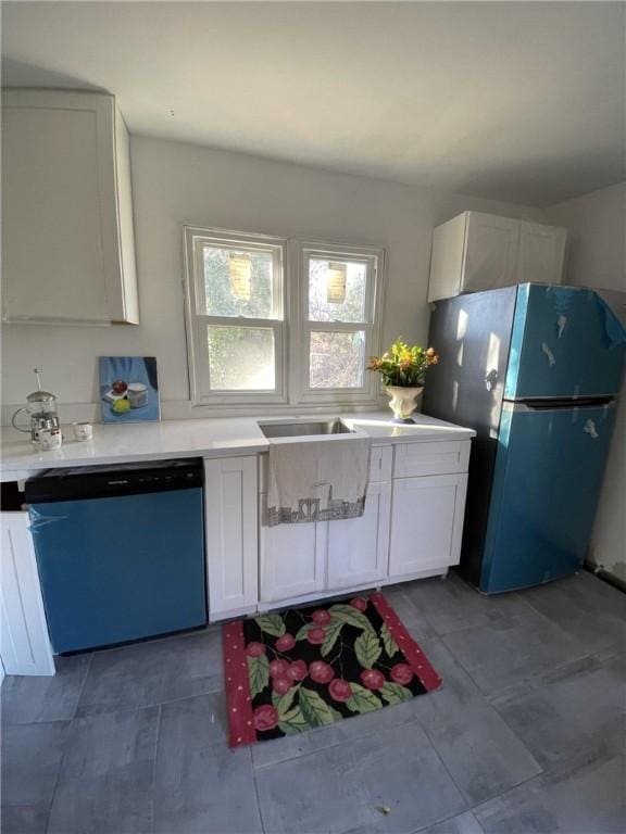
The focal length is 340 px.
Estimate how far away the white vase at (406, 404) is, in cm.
208.4
